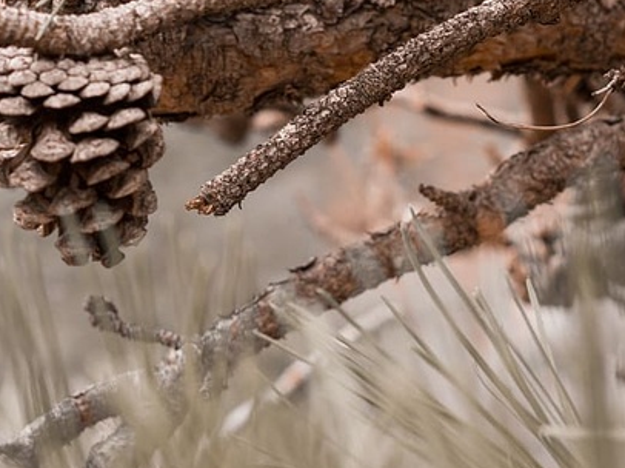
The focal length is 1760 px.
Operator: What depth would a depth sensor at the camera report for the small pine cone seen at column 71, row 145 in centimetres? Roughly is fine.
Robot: 52
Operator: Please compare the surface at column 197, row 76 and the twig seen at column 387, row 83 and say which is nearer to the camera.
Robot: twig seen at column 387, row 83
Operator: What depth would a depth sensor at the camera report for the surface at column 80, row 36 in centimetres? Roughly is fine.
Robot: 53
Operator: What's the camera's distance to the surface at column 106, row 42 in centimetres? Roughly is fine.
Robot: 53
